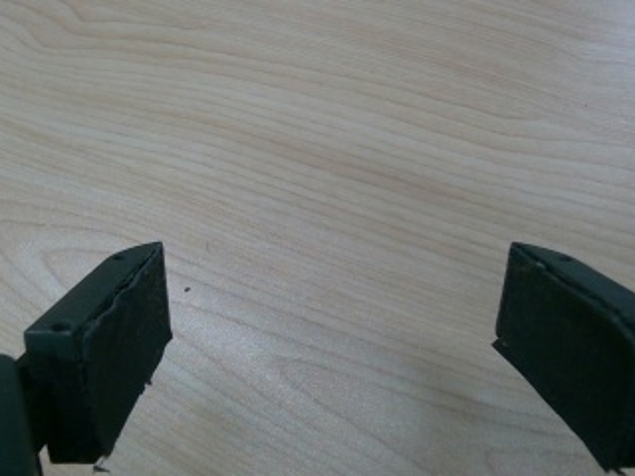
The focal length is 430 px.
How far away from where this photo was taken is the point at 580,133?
173 millimetres

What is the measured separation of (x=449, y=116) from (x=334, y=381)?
0.117 meters

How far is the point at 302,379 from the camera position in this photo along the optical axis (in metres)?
0.122

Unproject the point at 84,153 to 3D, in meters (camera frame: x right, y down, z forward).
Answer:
(-0.093, -0.034, 0.167)

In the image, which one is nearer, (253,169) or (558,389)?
(558,389)

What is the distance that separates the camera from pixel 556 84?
0.188m

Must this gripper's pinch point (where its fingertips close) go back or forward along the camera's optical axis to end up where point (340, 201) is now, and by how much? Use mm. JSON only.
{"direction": "forward", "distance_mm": 42}

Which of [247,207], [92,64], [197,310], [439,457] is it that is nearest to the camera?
[439,457]

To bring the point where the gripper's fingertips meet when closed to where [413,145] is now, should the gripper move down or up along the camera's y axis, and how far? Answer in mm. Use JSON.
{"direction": "up", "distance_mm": 42}

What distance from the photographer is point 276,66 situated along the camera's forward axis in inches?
7.67

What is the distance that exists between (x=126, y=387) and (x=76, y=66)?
18.1 cm

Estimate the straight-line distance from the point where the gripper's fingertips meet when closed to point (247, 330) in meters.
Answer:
0.036

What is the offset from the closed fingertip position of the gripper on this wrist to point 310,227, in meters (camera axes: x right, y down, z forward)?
(-0.005, -0.010, 0.036)

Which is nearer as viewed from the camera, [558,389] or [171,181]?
[558,389]

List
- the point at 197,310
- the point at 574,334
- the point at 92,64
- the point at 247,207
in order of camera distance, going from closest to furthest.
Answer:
the point at 574,334
the point at 197,310
the point at 247,207
the point at 92,64

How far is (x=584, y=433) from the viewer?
77 millimetres

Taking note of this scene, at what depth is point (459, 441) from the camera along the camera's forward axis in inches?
4.50

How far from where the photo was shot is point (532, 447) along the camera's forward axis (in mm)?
114

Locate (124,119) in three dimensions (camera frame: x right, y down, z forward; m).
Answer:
(-0.081, -0.050, 0.177)

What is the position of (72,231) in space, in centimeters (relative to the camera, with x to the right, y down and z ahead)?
(-8.7, -0.2, 14.7)

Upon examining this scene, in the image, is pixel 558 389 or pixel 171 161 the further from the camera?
pixel 171 161

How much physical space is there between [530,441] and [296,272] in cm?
7.9

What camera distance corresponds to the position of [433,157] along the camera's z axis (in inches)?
6.53

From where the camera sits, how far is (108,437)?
0.221 feet

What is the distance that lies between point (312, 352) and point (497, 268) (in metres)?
0.065

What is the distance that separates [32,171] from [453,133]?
0.543ft

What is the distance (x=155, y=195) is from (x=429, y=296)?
102mm
